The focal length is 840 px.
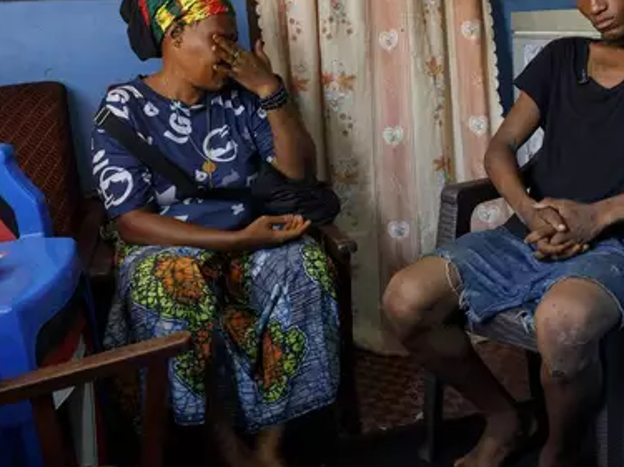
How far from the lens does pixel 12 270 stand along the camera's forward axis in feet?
5.54

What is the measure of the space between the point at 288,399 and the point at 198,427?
377mm

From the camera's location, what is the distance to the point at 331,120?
2.63 meters

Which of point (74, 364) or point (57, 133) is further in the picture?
point (57, 133)

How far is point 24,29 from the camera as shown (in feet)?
8.19

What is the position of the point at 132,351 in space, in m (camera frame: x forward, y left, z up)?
(1.35, 0.28, -0.18)

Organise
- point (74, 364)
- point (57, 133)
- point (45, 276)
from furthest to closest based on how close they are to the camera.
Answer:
point (57, 133)
point (45, 276)
point (74, 364)

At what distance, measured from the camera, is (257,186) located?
2.19 meters

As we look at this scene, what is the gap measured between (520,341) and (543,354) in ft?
0.36

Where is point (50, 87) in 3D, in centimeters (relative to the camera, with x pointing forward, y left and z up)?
(245, 74, 42)

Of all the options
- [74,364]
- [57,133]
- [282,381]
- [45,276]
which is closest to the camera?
[74,364]

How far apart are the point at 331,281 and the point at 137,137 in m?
0.60

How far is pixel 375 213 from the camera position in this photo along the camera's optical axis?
8.99 ft

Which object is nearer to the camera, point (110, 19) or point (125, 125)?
point (125, 125)

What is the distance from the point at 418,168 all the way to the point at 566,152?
78cm

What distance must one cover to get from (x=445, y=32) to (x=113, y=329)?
1.42 metres

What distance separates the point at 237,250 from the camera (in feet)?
6.89

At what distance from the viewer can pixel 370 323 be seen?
2.83m

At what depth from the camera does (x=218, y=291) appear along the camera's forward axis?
2099mm

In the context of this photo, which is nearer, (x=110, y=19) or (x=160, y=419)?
(x=160, y=419)

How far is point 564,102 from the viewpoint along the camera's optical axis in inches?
78.8

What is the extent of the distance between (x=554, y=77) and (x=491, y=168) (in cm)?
28

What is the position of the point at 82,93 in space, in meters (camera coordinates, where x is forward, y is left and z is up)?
(2.58, 0.69, 0.42)
